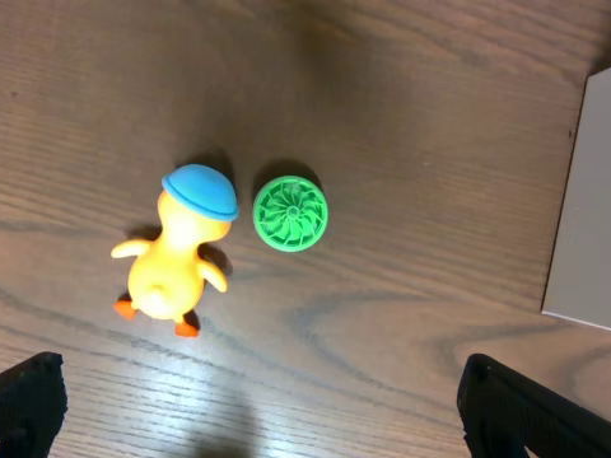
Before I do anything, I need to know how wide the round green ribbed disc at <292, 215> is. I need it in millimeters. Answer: 50 mm
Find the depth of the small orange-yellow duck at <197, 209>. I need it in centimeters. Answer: 25.5 cm
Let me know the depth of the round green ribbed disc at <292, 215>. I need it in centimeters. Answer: 28.0 cm
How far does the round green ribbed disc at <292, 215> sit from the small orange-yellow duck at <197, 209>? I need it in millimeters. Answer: 65 mm
